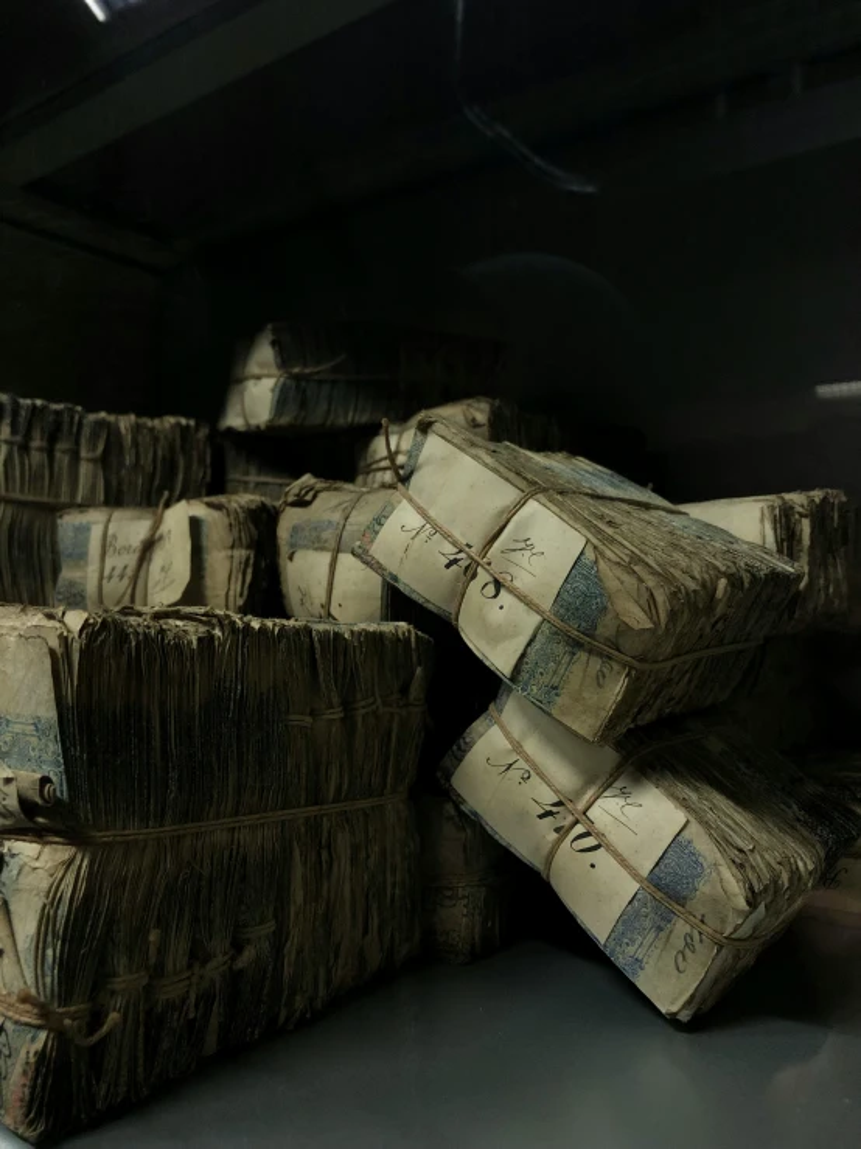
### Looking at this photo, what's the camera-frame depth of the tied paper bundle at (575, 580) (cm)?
79.4 cm

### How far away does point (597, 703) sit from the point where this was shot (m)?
0.793 m

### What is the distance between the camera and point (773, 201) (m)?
1.080 m

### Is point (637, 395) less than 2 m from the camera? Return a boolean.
True

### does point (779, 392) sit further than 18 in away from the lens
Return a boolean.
True

